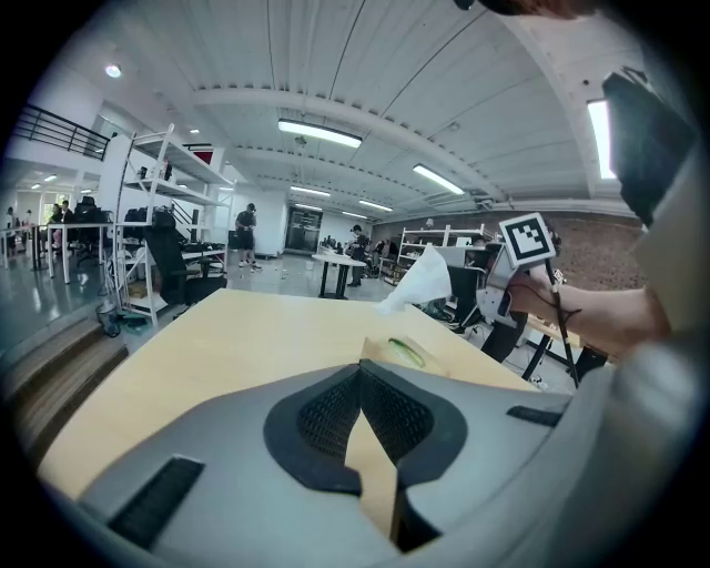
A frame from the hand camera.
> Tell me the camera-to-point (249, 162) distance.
319 centimetres
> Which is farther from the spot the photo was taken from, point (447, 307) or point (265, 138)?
point (447, 307)
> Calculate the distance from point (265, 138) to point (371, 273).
458 centimetres
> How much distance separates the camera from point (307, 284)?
352 centimetres
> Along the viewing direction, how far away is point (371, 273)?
557 centimetres
